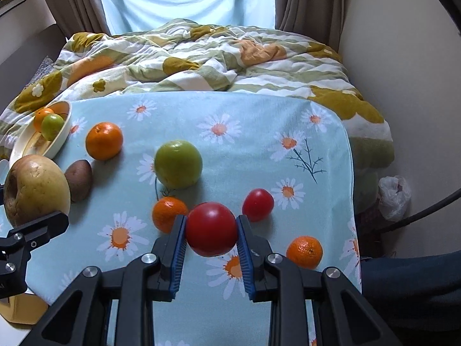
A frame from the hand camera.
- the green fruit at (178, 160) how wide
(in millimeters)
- 52 millimeters
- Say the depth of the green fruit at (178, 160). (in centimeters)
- 19.6 centimeters
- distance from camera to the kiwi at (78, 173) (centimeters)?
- 21.9 centimeters
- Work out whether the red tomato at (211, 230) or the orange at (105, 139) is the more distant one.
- The orange
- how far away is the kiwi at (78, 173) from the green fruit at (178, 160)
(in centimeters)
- 14.5 centimeters
